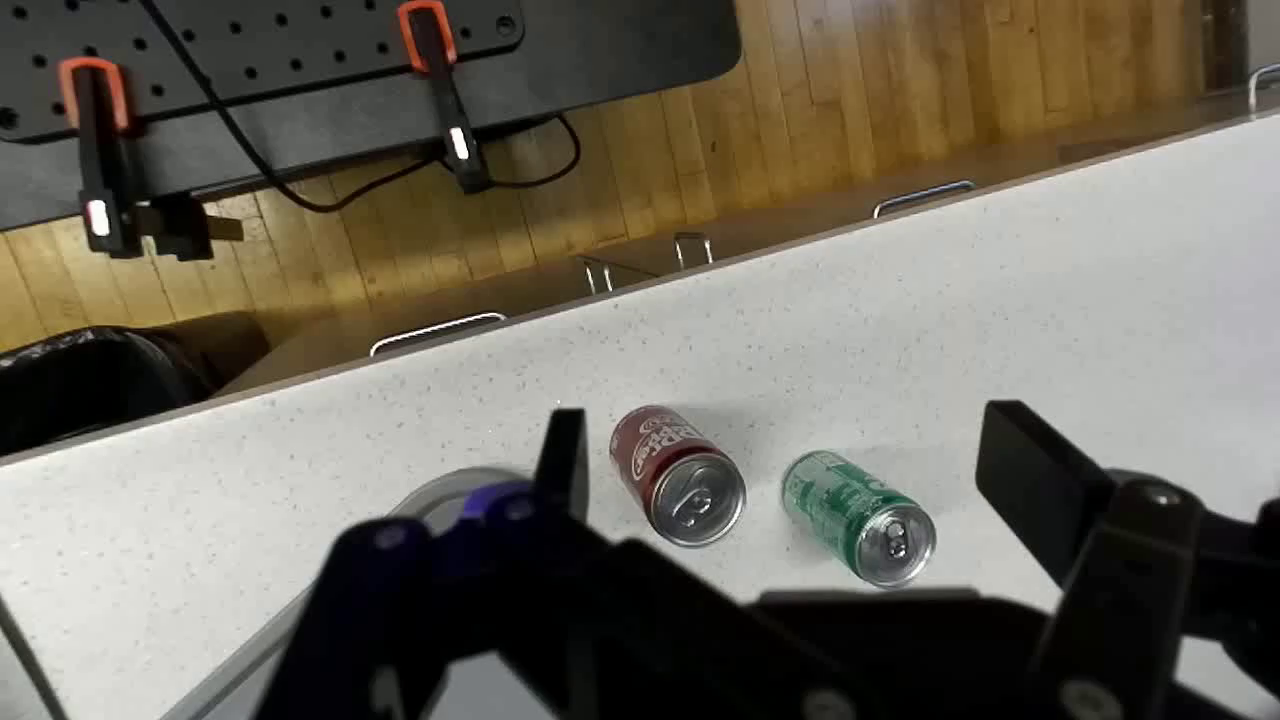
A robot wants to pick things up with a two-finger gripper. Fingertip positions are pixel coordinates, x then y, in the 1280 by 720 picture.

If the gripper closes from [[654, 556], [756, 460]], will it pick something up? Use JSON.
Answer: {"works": true}

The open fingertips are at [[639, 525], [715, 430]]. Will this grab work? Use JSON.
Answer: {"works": true}

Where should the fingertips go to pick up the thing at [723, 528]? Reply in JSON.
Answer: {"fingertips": [[632, 526], [729, 435]]}

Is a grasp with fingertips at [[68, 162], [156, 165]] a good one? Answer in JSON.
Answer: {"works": true}

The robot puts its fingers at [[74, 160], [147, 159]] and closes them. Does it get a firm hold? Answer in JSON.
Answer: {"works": true}

